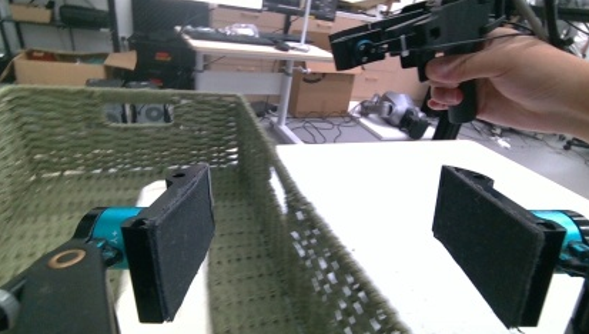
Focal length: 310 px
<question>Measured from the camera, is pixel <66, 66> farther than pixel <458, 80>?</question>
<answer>yes</answer>
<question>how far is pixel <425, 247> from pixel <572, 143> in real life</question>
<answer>384.8 centimetres</answer>
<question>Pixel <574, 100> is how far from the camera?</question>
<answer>21.3 centimetres</answer>
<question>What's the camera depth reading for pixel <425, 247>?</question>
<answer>38.5 centimetres</answer>
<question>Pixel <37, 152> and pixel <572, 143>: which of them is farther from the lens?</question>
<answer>pixel <572, 143></answer>
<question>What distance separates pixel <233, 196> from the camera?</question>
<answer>40.8 centimetres</answer>
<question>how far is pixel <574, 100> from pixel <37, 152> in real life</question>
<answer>52.7 centimetres</answer>
